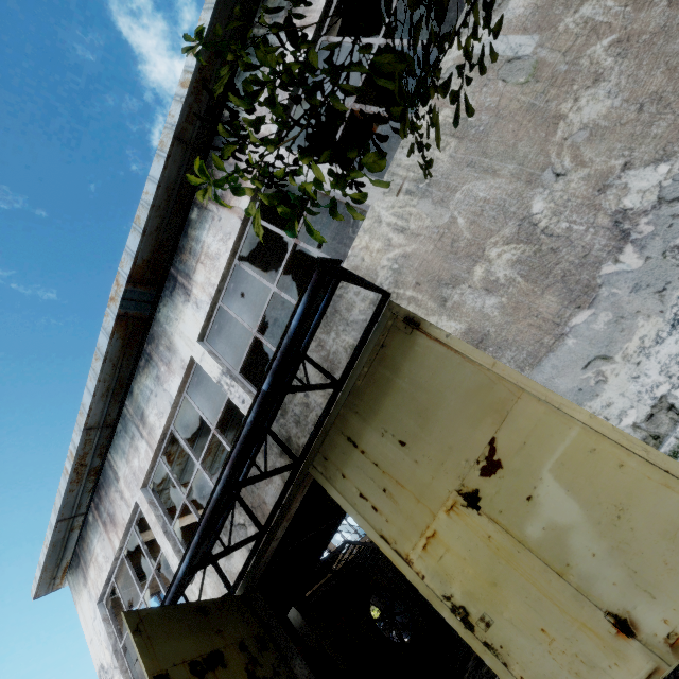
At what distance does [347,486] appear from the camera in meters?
4.76

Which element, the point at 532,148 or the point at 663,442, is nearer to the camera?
the point at 663,442

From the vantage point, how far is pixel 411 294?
4402mm

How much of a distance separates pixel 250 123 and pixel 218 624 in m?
6.02

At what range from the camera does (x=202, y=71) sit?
6.52 meters

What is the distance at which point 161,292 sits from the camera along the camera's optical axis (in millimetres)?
8266

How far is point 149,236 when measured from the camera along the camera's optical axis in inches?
291

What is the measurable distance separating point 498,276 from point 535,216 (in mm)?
702

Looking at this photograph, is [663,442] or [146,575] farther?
[146,575]

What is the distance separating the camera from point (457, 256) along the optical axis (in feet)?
13.4

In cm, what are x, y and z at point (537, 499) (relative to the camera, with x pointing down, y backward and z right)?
(162, -345, 201)

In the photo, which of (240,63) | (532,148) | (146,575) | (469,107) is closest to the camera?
(240,63)

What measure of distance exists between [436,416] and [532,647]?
2.40 m

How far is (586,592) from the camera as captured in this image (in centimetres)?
319

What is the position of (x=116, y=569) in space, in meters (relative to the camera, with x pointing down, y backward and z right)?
(6.05, -8.95, -5.88)

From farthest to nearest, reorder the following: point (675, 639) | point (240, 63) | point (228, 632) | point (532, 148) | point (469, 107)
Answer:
1. point (228, 632)
2. point (532, 148)
3. point (675, 639)
4. point (469, 107)
5. point (240, 63)

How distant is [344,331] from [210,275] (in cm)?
358

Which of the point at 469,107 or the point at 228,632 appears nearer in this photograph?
the point at 469,107

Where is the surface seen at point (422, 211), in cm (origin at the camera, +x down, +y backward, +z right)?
(-165, -437, 107)

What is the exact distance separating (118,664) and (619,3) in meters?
14.7

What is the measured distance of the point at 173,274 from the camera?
25.6 ft

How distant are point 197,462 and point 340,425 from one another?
396 cm

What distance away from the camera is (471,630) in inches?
147
